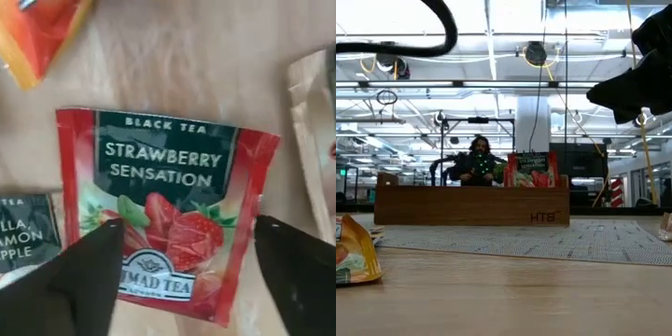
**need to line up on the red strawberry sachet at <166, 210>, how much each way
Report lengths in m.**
left 0.008 m, then up 0.013 m

